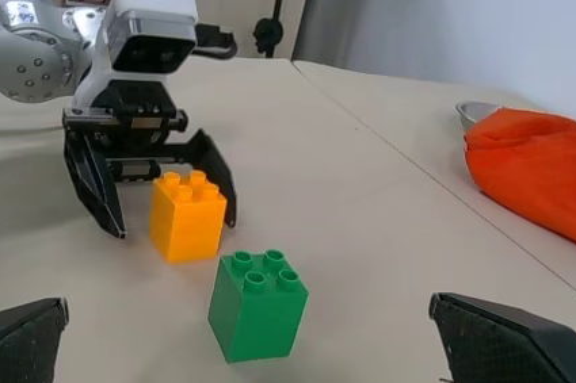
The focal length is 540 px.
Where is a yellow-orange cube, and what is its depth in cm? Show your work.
Pixel: (189, 206)
Edges: (184, 260), (190, 173)
Span in pixels = √((190 - 184)² + (260 - 173)²) = 87 px
Real span ≈ 4.9 cm
Depth = focal length × real span / span in pixels = 540 × 4.9 / 87 = 30.4 cm
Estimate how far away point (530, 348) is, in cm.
7.4
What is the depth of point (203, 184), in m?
0.297
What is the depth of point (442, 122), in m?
0.664
